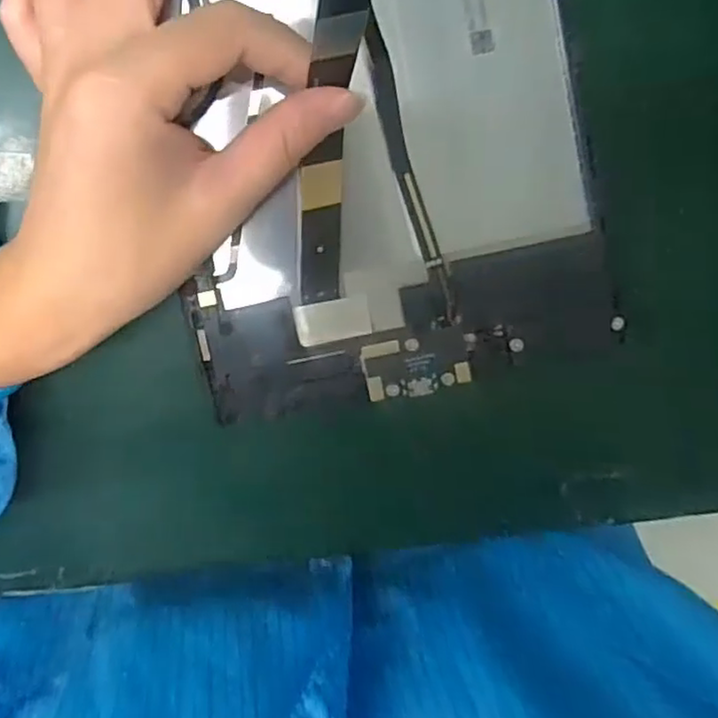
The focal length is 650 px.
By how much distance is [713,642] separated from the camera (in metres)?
0.28

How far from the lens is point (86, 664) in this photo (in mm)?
260

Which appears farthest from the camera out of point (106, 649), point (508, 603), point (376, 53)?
point (508, 603)

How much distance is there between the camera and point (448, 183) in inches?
9.00

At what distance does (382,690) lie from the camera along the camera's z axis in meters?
0.27

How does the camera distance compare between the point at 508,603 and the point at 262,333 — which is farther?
the point at 508,603

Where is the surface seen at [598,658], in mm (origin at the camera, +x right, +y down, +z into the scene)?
(80, 99, 277)

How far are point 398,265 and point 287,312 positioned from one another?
43 mm

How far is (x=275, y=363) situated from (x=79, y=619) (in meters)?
0.15

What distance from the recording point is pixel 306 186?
21.7cm

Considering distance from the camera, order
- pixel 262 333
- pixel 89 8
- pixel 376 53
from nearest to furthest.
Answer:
pixel 89 8 < pixel 376 53 < pixel 262 333

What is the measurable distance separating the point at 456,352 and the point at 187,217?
4.36 inches

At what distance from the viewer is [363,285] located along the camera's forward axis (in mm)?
236

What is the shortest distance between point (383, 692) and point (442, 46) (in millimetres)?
231

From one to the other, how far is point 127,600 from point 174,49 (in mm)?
235

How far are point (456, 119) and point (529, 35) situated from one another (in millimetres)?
37

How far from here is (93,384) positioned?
27.6cm

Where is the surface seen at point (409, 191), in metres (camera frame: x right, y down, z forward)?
(0.017, -0.061, 0.227)

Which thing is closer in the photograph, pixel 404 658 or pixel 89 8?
pixel 89 8

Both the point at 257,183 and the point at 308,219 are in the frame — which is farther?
the point at 308,219

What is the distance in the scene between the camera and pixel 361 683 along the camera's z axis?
0.27 meters

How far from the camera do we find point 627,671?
275 mm

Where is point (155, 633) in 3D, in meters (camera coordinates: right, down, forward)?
(-0.082, 0.103, 0.271)
